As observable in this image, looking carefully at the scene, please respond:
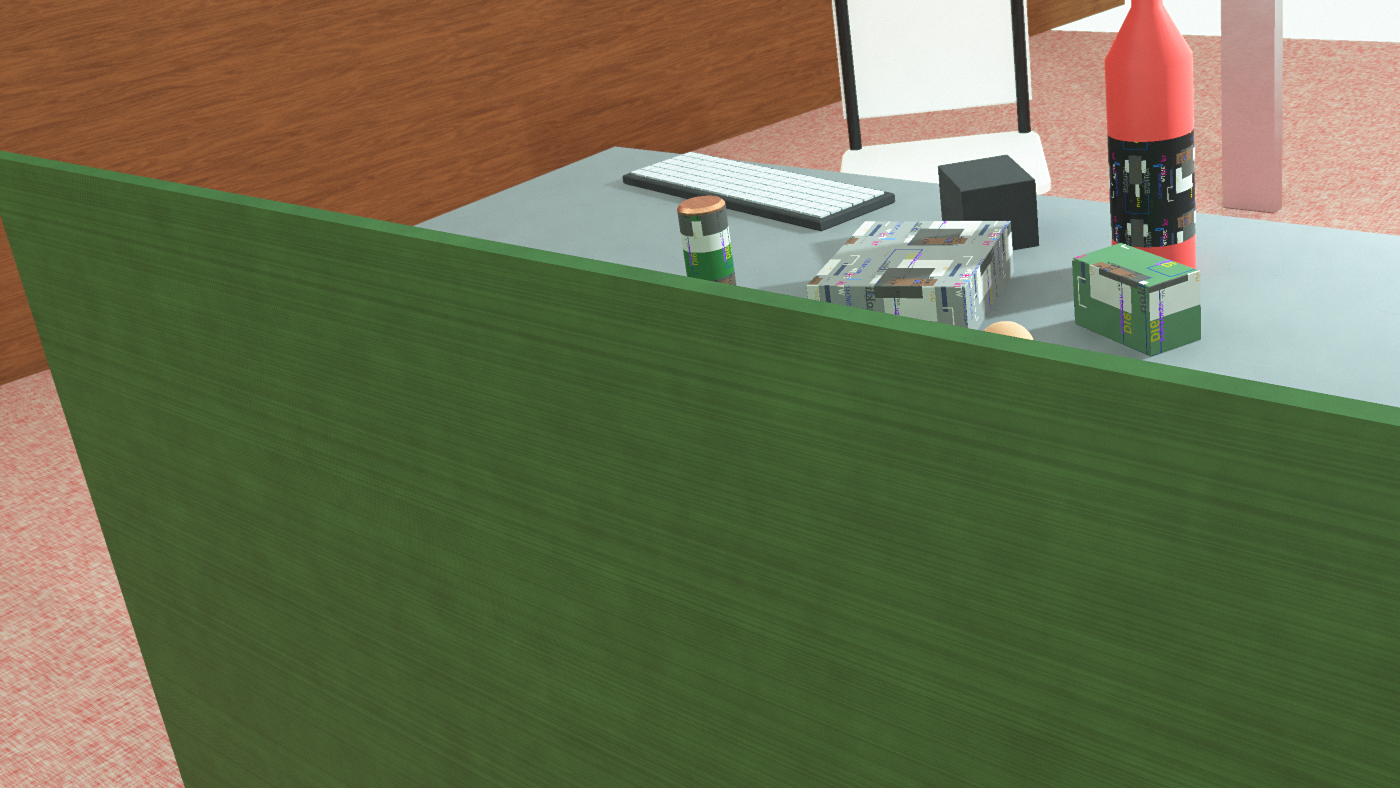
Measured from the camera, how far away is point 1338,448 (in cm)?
81.6

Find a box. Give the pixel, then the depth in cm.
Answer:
(921, 270), 167.8 cm

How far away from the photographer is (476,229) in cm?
225.5

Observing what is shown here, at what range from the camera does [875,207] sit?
2082mm

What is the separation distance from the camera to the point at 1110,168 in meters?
1.715

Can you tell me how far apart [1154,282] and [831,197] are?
2.129 feet

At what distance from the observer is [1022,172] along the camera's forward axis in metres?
1.875

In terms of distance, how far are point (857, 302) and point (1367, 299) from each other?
50.4 centimetres

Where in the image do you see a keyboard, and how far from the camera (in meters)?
[761,190], 2.183 meters

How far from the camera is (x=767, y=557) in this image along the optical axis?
3.812 ft

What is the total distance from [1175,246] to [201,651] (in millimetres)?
1241

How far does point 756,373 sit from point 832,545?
13.0cm

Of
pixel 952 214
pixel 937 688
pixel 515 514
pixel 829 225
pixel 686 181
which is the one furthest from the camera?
pixel 686 181

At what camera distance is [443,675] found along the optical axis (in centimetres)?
157.3

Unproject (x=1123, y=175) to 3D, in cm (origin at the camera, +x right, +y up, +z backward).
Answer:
(44.4, 22.9, -169.5)

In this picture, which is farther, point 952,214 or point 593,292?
point 952,214

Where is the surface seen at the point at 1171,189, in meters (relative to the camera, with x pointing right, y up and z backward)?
(0.491, 0.213, -1.683)

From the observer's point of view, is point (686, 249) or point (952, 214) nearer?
point (686, 249)

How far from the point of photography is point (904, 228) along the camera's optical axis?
1809 mm
